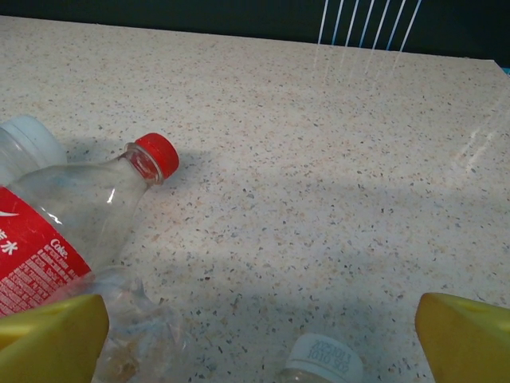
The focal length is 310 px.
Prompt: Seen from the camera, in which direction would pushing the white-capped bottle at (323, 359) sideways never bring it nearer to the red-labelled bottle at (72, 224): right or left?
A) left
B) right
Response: B

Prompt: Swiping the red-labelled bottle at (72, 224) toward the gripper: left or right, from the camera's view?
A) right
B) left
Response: A

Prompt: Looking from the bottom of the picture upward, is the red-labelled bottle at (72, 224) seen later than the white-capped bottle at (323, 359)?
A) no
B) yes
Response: B

